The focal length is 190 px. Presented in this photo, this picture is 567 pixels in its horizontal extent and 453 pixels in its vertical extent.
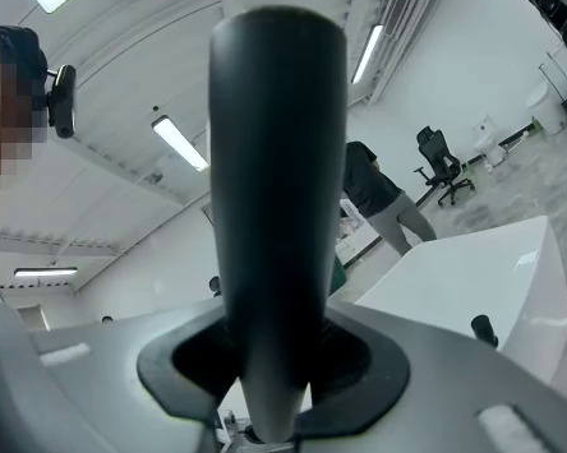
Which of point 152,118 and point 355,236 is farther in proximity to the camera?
point 355,236

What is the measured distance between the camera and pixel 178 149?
1.91 m

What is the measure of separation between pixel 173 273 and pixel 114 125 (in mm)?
2889

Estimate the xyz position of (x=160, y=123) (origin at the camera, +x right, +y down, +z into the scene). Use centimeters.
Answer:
(-115.4, -93.7, 142.9)

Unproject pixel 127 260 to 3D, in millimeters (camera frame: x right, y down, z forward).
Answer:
(-3343, 831, 3444)

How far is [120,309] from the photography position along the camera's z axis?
3293 mm

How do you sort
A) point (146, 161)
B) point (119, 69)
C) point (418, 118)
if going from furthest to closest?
point (418, 118) > point (146, 161) > point (119, 69)

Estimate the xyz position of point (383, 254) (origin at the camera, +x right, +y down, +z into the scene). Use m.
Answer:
(1.618, 0.481, 2.925)

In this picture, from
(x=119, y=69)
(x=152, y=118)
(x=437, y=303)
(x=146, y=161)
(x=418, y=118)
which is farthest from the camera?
(x=418, y=118)

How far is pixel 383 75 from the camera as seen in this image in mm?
2927

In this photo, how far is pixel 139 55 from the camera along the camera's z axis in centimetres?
96.3

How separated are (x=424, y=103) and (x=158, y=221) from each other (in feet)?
19.02

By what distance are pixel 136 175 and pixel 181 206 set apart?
123.5cm

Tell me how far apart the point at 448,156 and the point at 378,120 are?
206.6 centimetres

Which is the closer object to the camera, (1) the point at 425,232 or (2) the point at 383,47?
(1) the point at 425,232

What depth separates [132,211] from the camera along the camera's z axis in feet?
9.05

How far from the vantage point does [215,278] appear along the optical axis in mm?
2504

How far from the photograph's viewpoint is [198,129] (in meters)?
2.23

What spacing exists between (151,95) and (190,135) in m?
0.87

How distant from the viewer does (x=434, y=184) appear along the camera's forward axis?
8.270 ft

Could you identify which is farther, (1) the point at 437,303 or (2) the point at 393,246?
(2) the point at 393,246

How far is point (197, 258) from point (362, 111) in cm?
476.1

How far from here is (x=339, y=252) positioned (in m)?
3.50
